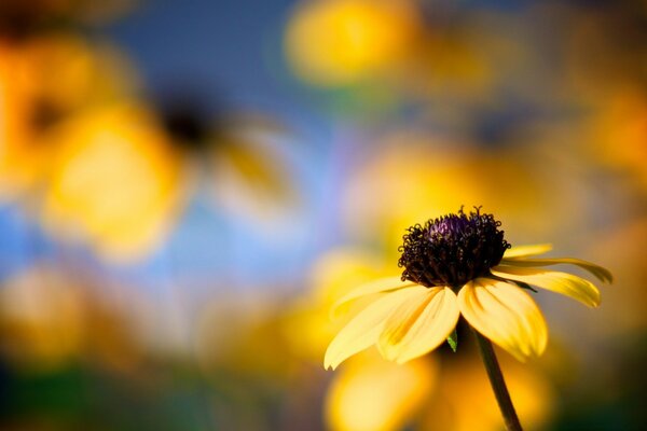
How far would I have to move to get from the spot at pixel (432, 254) to the yellow flower @ (460, 289) in a straight line in centimetres? A rough figure will do. Format: JSON
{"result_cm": 1}
How far would I have to move to get from the flower disc florets @ (452, 249) to the spot at pixel (413, 332) in a straight line in centimetres? A rough figure will do. Format: JSON
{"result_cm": 3}
what depth is the yellow flower @ (460, 289) at
Use centimetres. A rough figure will do. Format: JSON
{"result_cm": 17}
I'm trying to figure out if the flower disc florets @ (452, 249) or the yellow petal @ (552, 282) is closer to the camera. Which? Format: JSON
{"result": "yellow petal"}
Guess how far the spot at pixel (512, 342) is from the lens. Use centimetres. A rough figure will do. Format: JSON
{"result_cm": 15}
How far does the camera sit from the spot at pixel (413, 332) in centimetres? A rough figure will do. Format: JSON
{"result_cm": 16}
Need depth of the spot at pixel (432, 254) from the camera. Use centimetres. A rough figure will do. Format: JSON
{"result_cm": 18}
